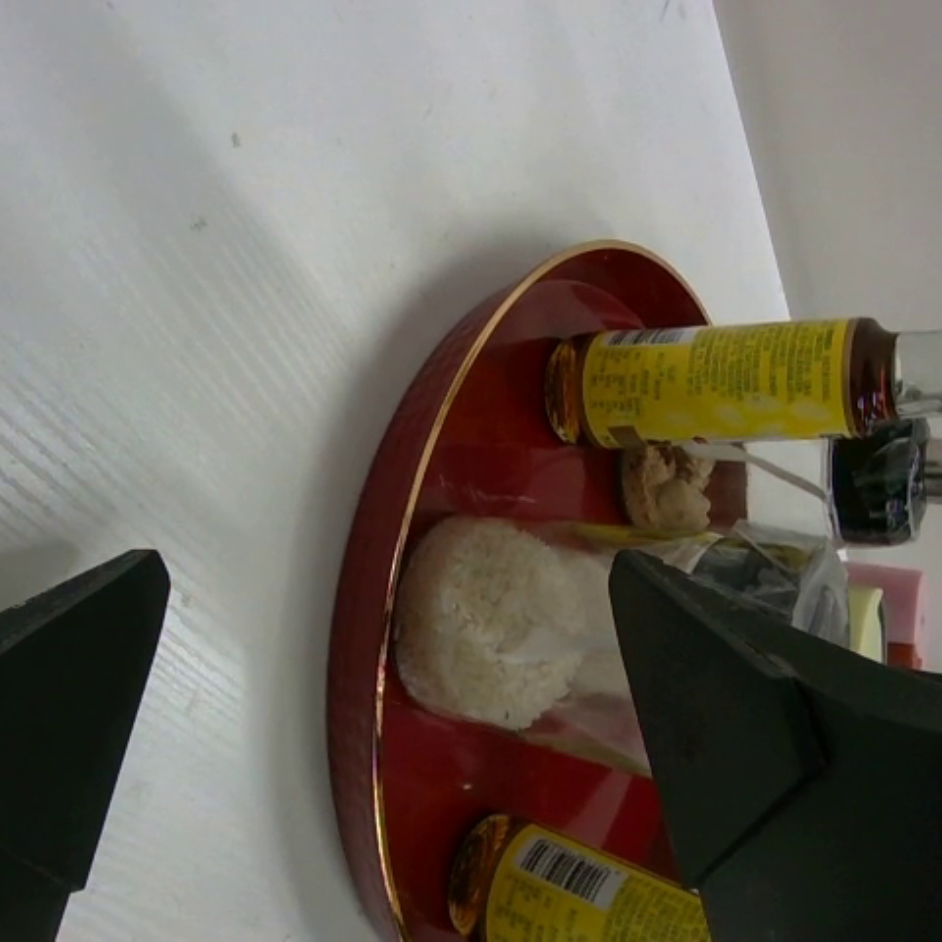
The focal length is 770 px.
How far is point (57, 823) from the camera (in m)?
0.109
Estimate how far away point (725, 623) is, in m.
0.099
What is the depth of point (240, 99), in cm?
18.4
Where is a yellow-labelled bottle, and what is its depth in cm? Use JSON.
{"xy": [526, 884], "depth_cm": 24.0}
